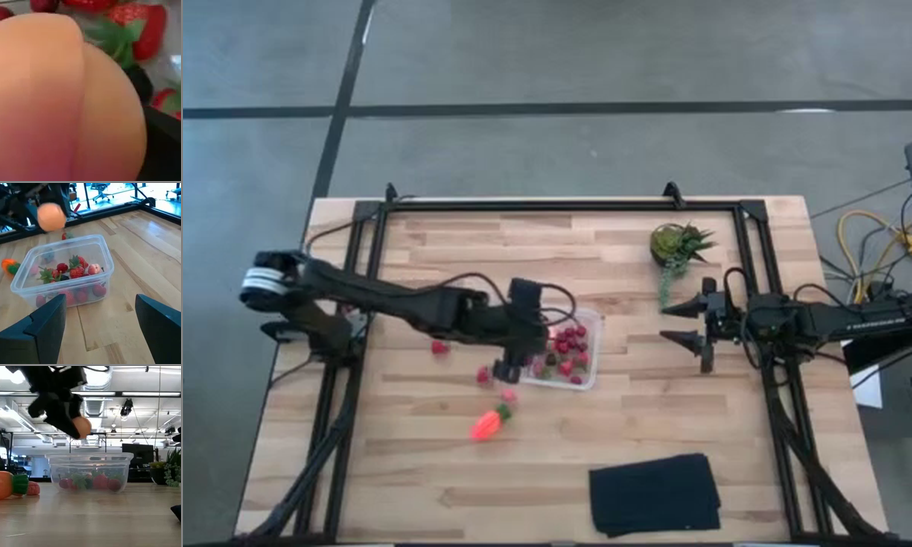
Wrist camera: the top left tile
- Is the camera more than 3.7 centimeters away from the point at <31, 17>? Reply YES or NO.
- YES
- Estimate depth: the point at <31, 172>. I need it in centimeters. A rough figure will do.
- Approximately 8 centimeters
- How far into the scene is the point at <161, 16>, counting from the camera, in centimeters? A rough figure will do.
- Approximately 21 centimeters
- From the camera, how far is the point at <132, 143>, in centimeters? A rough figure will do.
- Approximately 9 centimeters
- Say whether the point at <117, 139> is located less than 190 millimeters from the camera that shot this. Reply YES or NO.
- YES
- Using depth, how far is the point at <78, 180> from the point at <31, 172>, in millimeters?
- Approximately 10 millimeters
